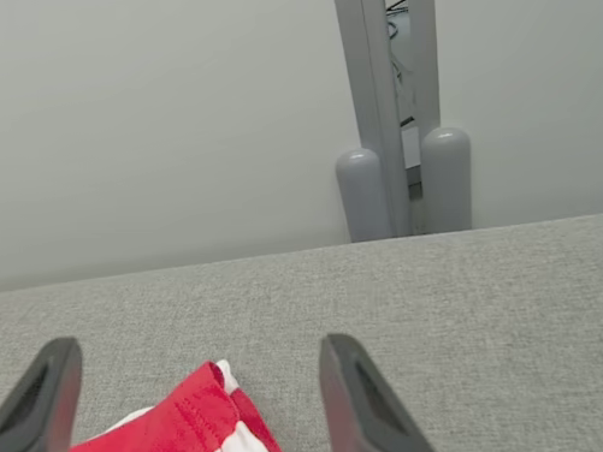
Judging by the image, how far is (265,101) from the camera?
51.7 cm

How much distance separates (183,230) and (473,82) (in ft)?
1.002

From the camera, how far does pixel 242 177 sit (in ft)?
1.883

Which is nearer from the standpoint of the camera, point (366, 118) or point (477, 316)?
point (477, 316)

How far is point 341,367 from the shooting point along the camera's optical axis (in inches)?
3.84

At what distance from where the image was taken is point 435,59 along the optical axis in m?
0.503

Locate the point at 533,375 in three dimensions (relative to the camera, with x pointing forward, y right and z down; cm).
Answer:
(21.9, 7.9, 5.2)

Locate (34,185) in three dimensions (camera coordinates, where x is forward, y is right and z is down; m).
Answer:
(0.586, -0.276, -0.043)

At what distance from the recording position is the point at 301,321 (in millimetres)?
261

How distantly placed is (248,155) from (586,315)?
1.207 feet

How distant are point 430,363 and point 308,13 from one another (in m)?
0.319

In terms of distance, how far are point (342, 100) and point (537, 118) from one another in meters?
0.160

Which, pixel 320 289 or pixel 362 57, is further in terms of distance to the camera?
pixel 362 57

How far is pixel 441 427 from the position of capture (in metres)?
0.208

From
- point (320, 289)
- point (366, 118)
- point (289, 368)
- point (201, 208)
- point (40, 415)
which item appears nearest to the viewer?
point (40, 415)

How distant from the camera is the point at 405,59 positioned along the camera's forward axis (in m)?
0.503

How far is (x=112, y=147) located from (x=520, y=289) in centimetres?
40.9

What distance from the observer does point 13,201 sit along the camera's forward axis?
604mm

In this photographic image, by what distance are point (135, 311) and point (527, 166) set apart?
1.344 ft

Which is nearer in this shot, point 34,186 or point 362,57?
point 362,57

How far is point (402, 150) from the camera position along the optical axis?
1.841 ft

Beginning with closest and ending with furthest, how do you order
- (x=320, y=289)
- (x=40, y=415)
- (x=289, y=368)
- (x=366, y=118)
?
(x=40, y=415)
(x=289, y=368)
(x=320, y=289)
(x=366, y=118)

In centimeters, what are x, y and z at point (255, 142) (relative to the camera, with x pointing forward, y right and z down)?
(54.6, -4.2, -7.5)
